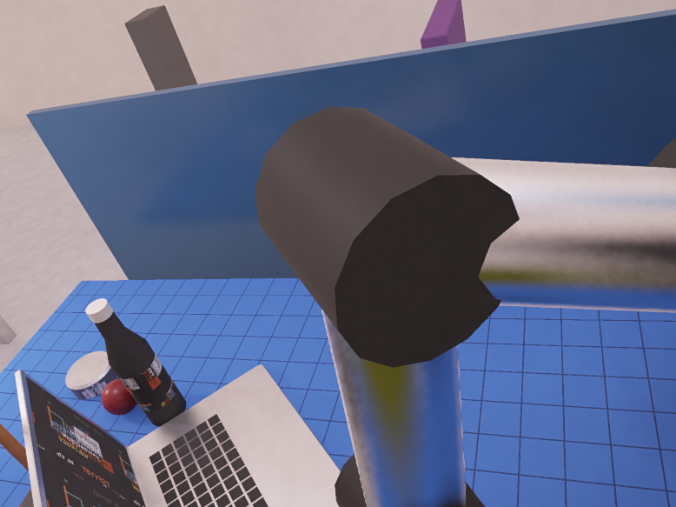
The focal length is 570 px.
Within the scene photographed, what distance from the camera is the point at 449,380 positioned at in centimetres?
35.8

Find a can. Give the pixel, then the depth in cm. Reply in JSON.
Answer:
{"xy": [89, 376], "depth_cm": 97.3}

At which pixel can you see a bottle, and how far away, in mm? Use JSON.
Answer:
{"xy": [137, 366], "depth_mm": 816}

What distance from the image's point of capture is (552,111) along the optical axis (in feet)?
2.907

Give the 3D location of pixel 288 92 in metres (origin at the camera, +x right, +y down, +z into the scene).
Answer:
(-0.084, -0.276, 0.987)

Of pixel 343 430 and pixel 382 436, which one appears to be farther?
pixel 343 430

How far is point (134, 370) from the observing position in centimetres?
81.5

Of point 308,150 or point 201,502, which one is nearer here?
point 308,150

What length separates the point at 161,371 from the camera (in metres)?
0.855

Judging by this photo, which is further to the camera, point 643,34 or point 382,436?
point 643,34

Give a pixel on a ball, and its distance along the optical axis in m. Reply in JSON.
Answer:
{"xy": [117, 398], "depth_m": 0.897}

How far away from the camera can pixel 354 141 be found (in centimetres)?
29.6

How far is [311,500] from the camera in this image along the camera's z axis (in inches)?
28.20

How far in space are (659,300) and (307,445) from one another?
57.3 centimetres

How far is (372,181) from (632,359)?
2.166 ft

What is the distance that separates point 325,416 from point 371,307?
596 millimetres

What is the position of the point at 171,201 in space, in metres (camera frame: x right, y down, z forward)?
(-0.356, -0.112, 1.230)

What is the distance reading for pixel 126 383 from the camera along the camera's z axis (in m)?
0.832

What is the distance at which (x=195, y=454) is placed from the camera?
81.6 centimetres

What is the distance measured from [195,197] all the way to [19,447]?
0.588 metres
